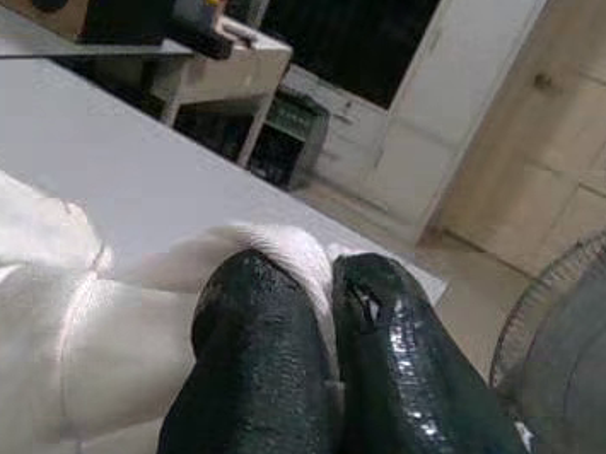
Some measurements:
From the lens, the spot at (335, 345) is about three inches away.
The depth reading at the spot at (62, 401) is four inches.
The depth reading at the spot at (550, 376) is thirty-four inches.
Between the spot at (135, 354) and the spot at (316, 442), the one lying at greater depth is the spot at (135, 354).
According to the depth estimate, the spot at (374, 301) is three inches from the camera.
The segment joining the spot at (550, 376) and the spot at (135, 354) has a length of thirty-three inches.
